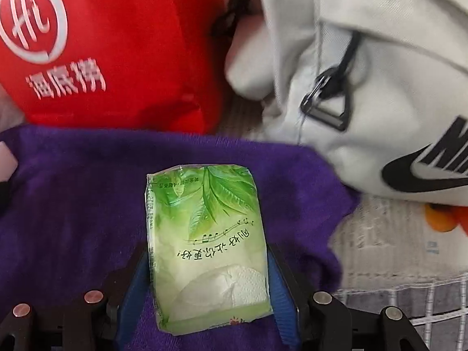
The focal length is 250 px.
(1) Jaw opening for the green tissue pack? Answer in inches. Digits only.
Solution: 2.1
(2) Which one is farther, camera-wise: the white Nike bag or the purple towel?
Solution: purple towel
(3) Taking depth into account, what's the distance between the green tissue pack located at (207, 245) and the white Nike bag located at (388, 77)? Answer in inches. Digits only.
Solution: 5.2
